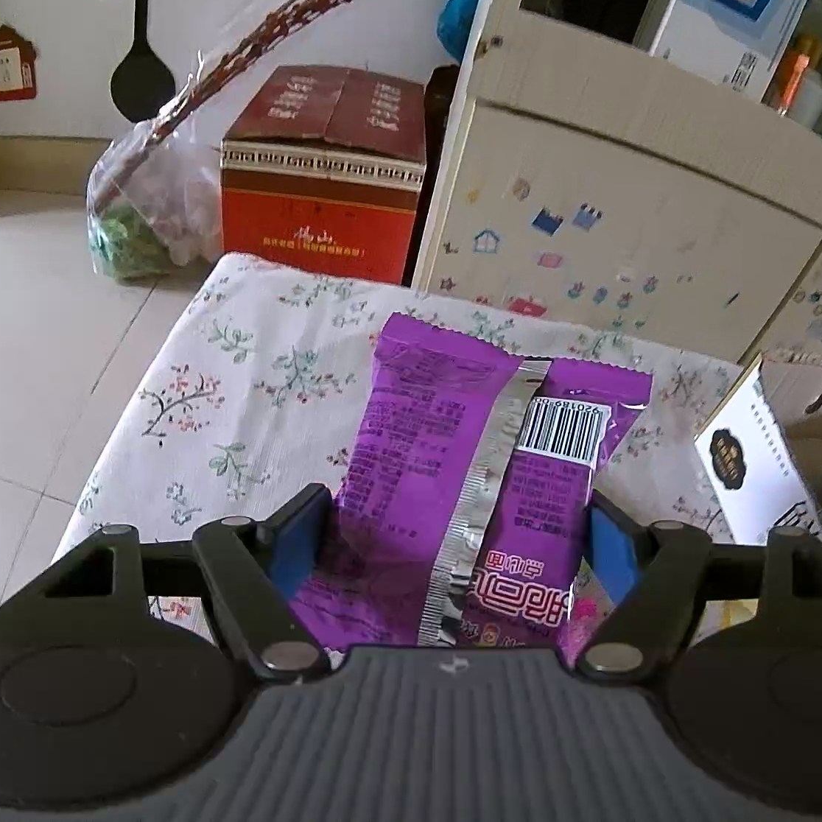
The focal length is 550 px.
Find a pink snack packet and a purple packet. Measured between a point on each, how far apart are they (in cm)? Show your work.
Pink snack packet: pixel (441, 481), depth ≈ 13.6 cm
Purple packet: pixel (584, 408), depth ≈ 14.5 cm
Difference across the image ≈ 4.2 cm
Depth difference = 14.5 - 13.6 = 0.9 cm
Distance = sqrt(difference across the image^2 + depth difference^2) = sqrt(4.2^2 + 0.9^2) = 4.3 cm
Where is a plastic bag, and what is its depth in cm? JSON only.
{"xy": [155, 215], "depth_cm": 65.7}
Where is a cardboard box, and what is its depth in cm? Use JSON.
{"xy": [728, 2], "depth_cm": 23.7}
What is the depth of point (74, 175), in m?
0.781
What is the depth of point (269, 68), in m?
0.621
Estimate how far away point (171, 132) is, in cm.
60.6
